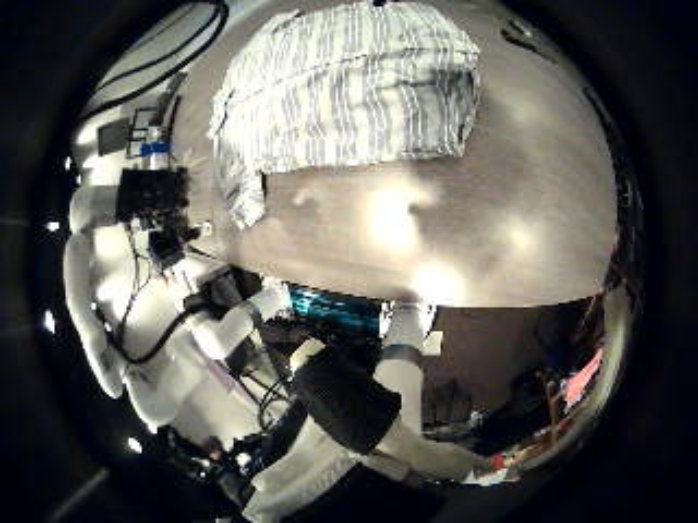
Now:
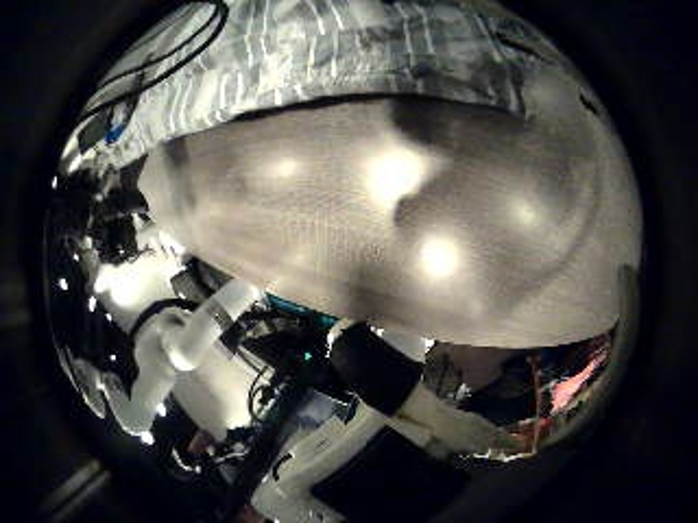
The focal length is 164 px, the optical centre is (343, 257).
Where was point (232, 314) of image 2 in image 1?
[264, 315]
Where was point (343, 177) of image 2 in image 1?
[369, 205]
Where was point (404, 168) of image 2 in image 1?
[397, 200]
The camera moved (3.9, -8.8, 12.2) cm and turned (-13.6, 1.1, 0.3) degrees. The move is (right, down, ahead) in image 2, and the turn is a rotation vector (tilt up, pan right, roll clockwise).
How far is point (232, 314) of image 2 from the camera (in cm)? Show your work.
Same point in image 1: (264, 315)
Lens distortion: too large to triangulate
Depth by eye ≈ 38.6 cm
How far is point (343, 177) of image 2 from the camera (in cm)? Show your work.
Same point in image 1: (369, 205)
Lens distortion: small
Without the rotation = (369, 205) rotated by (13.6, -1.1, -0.3) degrees = (368, 158)
Disparity in x = 368 - 343 = 25 px
Pixels from centre = 368 - 343 = 25 px
Depth = (focal length * move right - pixels from centre * move ahead) / disparity = (164 * 3.9 - 25 * 12.2) / 25 = (639.6 - 305) / 25 = 334.6 / 25 = 13.4 cm
